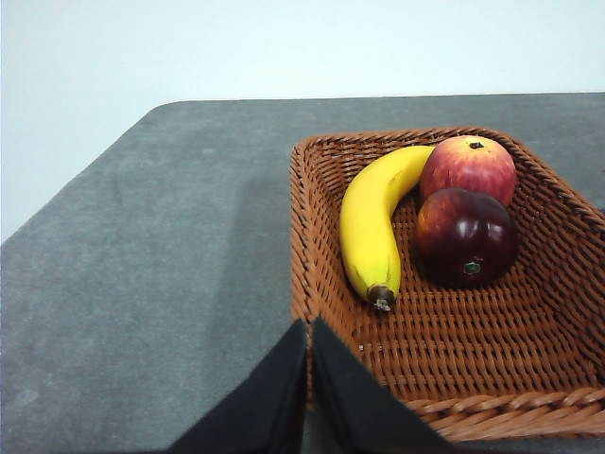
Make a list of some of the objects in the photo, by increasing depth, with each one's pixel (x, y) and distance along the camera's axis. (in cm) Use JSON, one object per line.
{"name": "brown wicker basket", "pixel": [521, 355], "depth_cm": 25.0}
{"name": "yellow banana", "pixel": [370, 253], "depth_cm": 26.6}
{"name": "red apple", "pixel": [462, 238], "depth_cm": 27.0}
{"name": "red apple", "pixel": [480, 164], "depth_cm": 31.3}

